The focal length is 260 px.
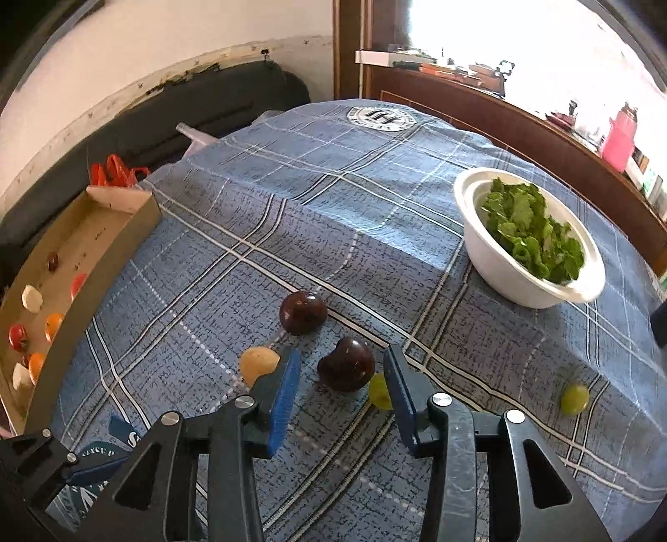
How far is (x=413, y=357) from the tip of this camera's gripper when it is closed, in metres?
0.05

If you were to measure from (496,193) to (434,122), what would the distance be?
31.4 centimetres

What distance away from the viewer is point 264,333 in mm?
158

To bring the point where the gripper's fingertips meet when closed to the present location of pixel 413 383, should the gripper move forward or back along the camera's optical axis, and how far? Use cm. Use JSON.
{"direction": "back", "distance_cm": 4.1}

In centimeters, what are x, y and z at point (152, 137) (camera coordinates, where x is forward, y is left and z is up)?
(70.7, 77.0, 61.2)

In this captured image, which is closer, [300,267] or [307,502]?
[307,502]

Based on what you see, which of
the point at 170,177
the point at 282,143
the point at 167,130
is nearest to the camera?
the point at 170,177

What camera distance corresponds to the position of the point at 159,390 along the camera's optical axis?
0.13 metres

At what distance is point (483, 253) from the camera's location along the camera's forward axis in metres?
0.15

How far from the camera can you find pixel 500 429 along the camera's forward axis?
61 millimetres

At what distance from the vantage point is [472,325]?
0.16 meters

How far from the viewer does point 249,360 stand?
12.7cm

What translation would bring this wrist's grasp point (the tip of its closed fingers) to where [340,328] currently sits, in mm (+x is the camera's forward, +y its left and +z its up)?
(30, 1, 11)

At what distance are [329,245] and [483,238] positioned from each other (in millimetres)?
113

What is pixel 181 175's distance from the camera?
27.0cm

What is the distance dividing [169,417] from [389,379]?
0.285 feet

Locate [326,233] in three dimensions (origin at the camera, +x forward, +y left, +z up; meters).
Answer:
(0.197, 0.011, 0.041)

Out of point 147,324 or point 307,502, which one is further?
point 147,324

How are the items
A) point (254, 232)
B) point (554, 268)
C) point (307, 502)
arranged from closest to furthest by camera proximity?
1. point (307, 502)
2. point (554, 268)
3. point (254, 232)

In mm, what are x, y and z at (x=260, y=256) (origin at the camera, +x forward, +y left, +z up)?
(197, 63, 24)

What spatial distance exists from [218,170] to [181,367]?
26.0 centimetres

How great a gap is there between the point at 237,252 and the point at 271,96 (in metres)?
1.09

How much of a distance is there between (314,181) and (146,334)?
8.69 inches

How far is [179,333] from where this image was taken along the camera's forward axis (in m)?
0.16

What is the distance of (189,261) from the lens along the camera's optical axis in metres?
0.20

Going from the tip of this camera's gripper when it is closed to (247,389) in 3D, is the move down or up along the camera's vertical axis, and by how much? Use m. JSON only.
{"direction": "down", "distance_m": 0.024}

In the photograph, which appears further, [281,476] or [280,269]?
[280,269]
